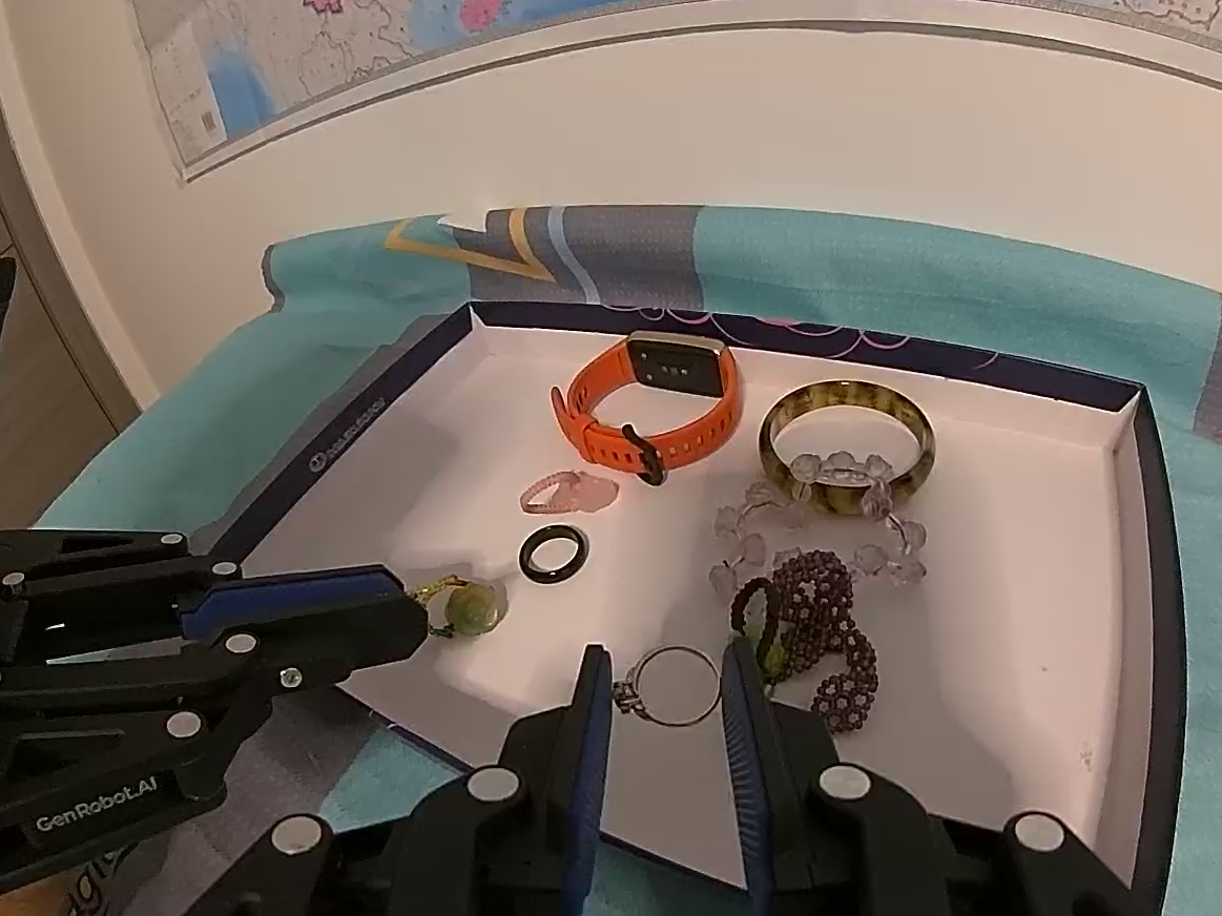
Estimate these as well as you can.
Input: Looking at the picture, what's the actual width of the orange smartwatch? Give it in cm. Round it. Don't use digits.
Output: seven centimetres
Input: Need depth of the orange smartwatch from the camera. Give it in cm. Round it. Don't use digits.
Output: twenty-five centimetres
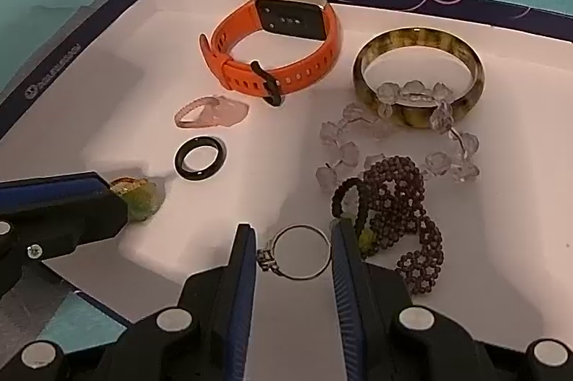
Input: Need depth of the orange smartwatch from the camera. Give it in cm. Round it. Don't use digits.
Output: twenty-three centimetres
